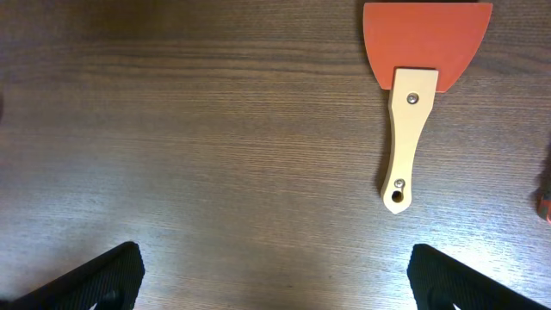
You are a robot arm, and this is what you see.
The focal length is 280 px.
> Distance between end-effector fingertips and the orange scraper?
23.0 cm
